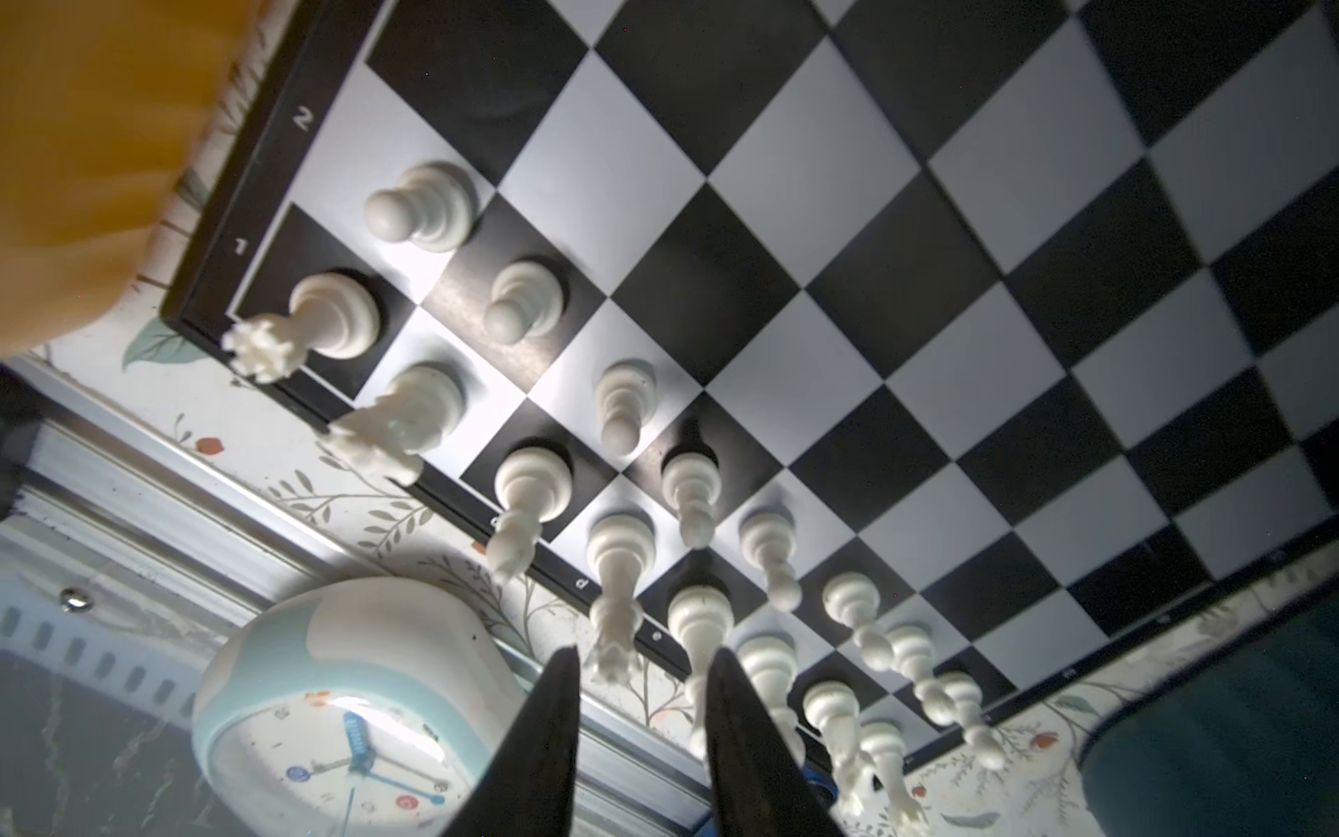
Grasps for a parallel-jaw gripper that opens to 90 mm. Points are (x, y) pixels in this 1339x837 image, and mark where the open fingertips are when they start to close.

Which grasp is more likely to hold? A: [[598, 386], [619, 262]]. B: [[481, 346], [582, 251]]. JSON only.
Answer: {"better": "B", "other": "misses"}

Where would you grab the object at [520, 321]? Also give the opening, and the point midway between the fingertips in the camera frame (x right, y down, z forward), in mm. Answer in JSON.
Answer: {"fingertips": [[481, 349], [580, 244]], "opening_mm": 32, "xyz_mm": [-26, -22, 103]}

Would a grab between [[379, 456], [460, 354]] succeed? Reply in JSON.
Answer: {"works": true}

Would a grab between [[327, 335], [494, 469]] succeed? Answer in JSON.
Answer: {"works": false, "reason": "blocked"}

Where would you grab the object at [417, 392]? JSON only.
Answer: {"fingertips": [[367, 485], [490, 329]]}

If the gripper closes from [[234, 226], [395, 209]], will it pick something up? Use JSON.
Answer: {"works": false, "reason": "finger_hits_object"}

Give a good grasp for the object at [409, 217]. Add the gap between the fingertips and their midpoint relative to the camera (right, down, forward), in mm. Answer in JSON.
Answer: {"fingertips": [[352, 215], [512, 204]], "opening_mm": 33, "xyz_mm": [-44, -38, 96]}

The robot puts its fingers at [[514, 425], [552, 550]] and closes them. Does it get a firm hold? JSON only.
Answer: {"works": true}

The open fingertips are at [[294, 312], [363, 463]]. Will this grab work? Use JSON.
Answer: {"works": false, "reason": "misses"}

